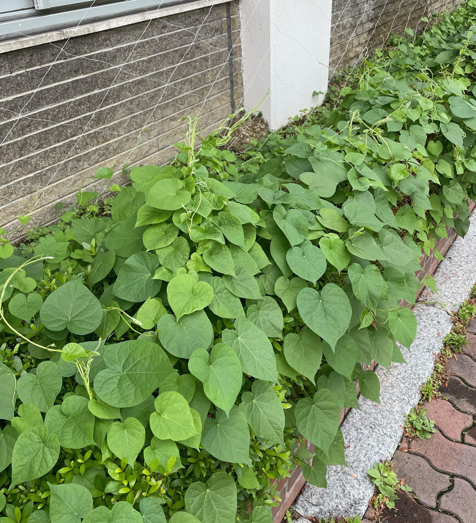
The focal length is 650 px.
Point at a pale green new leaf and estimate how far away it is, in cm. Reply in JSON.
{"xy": [218, 374], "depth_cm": 106.4}
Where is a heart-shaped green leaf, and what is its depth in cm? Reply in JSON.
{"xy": [131, 373], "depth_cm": 104.1}
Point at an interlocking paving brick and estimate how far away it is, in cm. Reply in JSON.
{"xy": [420, 477], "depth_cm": 153.5}
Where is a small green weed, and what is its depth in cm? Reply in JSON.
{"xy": [386, 485], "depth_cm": 151.4}
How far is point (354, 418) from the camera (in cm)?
167.5
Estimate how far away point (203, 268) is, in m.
1.193
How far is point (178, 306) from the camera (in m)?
1.111
